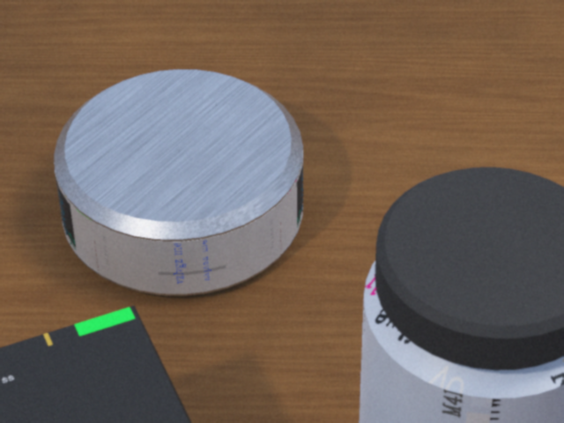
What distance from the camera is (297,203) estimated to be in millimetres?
573

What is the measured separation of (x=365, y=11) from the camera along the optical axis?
26.68 inches

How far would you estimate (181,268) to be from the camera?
553 millimetres

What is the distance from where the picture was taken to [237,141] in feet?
1.872

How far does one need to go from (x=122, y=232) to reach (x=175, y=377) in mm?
50

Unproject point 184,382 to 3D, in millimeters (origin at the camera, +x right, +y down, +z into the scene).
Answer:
(-31, 55, 541)

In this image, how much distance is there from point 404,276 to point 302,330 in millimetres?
174

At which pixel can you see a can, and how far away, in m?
[180,181], 0.557 m

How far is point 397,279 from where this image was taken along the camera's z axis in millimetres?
385

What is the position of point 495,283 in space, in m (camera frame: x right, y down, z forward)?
(0.049, 0.016, 0.383)

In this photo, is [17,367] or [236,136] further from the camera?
[236,136]

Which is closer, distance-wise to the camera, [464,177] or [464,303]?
[464,303]

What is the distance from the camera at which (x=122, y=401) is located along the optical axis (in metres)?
0.456

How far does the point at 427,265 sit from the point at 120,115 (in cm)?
21.8

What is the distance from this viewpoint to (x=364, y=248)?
0.583 metres

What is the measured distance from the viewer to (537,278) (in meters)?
0.384

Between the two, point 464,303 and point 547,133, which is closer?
point 464,303

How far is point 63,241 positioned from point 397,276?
8.92 inches
